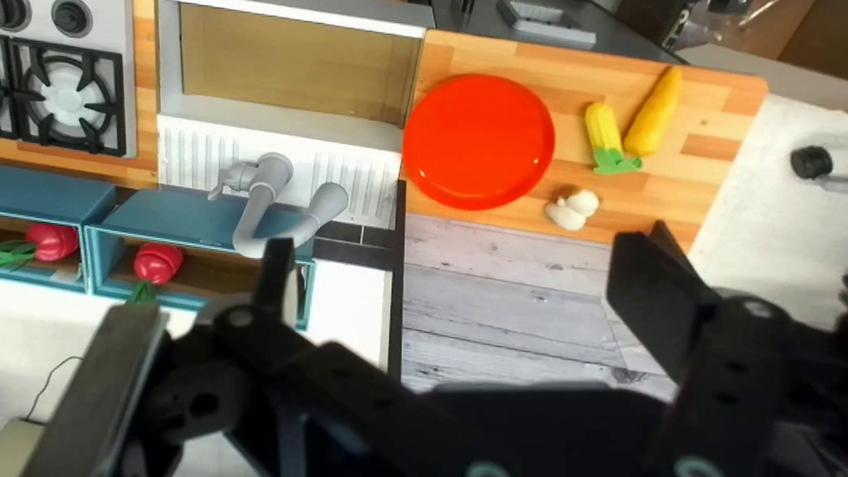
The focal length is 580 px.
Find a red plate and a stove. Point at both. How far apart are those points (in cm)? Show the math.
Red plate: pixel (479, 140), depth: about 71.0 cm
Stove: pixel (13, 58), depth: about 72.8 cm
Difference across the image: about 58.9 cm
Depth difference = 72.8 - 71.0 = 1.8 cm
Straight-line distance = sqrt(difference across the image^2 + depth difference^2) = sqrt(58.9^2 + 1.8^2) = 58.9 cm
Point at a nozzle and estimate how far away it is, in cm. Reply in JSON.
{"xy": [326, 204], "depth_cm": 71.5}
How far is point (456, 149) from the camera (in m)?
0.72
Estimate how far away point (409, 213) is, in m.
0.76
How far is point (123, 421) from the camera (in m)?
0.09
